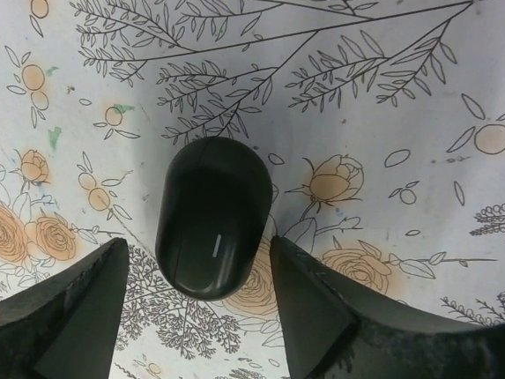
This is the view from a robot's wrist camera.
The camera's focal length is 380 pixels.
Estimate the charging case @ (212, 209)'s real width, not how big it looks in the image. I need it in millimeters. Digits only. 37
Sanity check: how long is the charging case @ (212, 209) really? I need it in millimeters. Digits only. 59
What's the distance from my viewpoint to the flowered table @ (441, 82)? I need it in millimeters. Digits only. 110
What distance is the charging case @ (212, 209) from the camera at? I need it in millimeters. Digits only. 127
